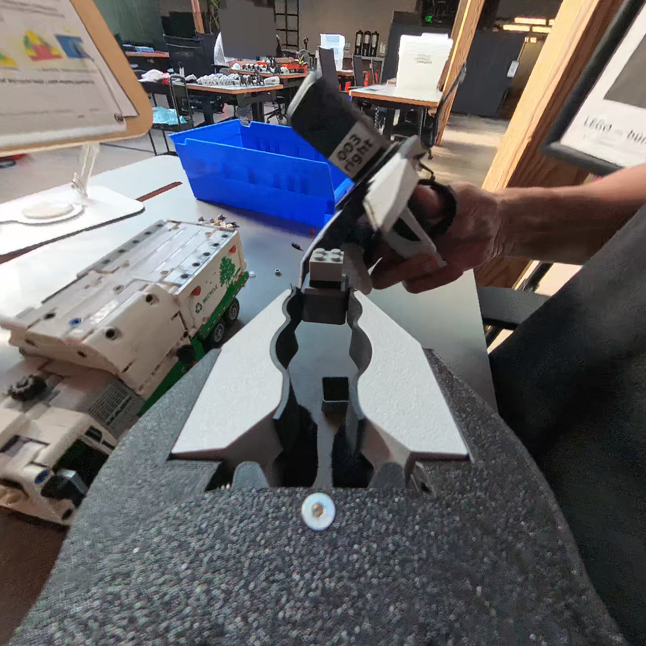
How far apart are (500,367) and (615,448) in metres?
0.127

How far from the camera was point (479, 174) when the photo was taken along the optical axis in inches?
136.32

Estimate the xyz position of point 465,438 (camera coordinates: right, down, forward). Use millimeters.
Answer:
(35, 28, 67)

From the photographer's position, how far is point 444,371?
8.6 centimetres

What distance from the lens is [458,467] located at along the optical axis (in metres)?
0.061

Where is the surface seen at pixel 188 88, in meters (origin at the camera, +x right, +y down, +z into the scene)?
(-1.258, -2.196, 2.537)

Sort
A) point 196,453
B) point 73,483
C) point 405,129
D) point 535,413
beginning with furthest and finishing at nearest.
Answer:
1. point 405,129
2. point 535,413
3. point 73,483
4. point 196,453

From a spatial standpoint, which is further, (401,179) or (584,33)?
(584,33)

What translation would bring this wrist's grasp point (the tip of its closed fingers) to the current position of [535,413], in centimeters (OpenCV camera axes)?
(16.5, 8.5, 5.8)

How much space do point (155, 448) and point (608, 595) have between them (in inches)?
8.65

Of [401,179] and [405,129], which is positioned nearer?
[401,179]

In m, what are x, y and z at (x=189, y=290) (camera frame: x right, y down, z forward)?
(-0.096, -0.023, 0.195)

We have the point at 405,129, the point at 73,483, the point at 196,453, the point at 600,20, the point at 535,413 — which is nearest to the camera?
the point at 196,453

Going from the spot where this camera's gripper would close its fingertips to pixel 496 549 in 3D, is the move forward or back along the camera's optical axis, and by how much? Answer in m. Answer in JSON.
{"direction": "back", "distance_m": 0.108}

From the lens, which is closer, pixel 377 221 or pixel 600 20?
pixel 377 221

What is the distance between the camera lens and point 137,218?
1.467 ft

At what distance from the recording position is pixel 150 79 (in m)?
2.362

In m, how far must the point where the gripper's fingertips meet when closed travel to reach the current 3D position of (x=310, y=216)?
0.355

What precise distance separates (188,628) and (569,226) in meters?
0.360

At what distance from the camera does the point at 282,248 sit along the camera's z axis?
412 millimetres

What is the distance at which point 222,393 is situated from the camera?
7.8 centimetres

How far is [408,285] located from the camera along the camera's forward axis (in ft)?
0.818

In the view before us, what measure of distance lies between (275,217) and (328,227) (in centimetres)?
32.1

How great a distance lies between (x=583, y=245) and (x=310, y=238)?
0.334 metres

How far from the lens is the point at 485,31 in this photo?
4.952 metres

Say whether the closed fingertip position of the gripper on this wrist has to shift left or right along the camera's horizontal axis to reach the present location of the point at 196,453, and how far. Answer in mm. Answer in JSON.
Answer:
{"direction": "left", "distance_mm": 29}

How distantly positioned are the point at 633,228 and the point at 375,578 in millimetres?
288
